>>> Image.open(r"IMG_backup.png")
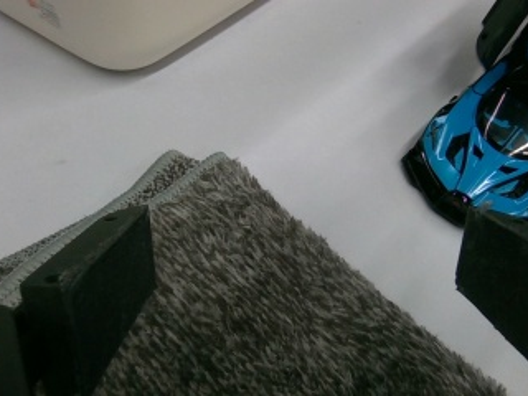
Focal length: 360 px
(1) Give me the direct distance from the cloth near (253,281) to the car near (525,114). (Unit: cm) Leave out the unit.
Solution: 14.5
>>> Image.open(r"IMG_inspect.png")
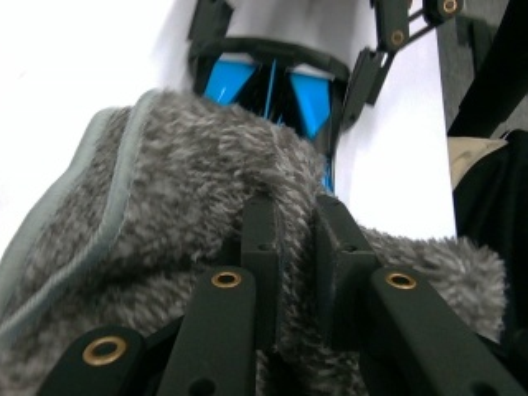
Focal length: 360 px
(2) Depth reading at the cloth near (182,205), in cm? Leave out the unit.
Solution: 8.9
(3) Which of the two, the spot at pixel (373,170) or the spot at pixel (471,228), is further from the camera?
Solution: spot at pixel (471,228)
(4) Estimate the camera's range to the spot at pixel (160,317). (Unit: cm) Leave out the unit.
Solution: 8.5
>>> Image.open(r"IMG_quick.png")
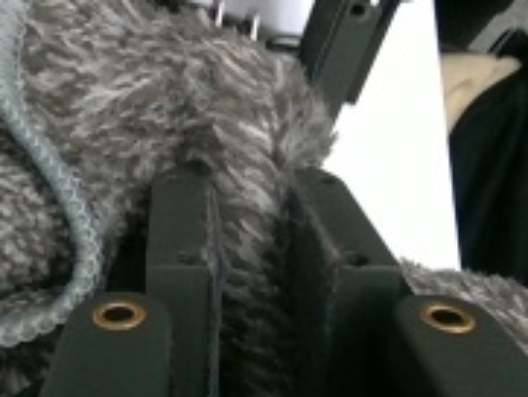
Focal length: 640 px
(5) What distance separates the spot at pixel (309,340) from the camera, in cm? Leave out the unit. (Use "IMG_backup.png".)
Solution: 11.6
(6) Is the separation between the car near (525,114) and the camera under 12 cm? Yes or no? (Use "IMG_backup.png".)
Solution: No.
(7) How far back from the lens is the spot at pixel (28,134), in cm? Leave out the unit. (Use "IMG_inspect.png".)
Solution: 16.2
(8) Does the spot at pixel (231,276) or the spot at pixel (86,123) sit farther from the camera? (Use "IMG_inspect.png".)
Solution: spot at pixel (86,123)
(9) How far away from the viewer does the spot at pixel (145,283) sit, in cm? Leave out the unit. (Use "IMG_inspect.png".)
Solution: 8.9
